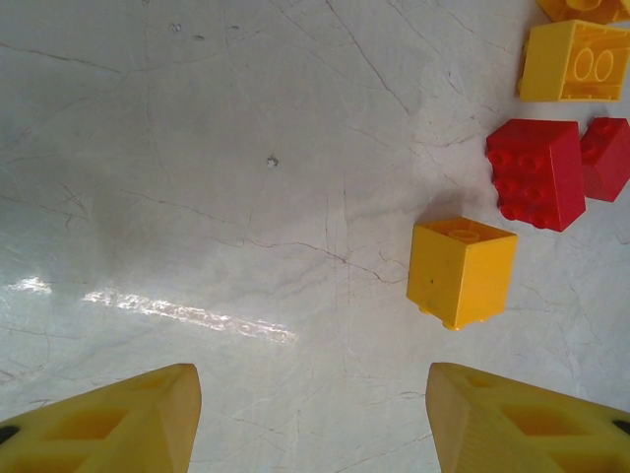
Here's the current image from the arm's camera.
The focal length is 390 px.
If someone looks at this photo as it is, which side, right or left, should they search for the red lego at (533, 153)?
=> right
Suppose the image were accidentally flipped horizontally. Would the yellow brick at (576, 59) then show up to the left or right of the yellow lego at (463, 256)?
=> left
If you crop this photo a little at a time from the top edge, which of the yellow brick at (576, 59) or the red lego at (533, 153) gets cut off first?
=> the yellow brick
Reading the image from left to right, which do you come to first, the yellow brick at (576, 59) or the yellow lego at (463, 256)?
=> the yellow lego
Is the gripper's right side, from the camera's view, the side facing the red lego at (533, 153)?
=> yes
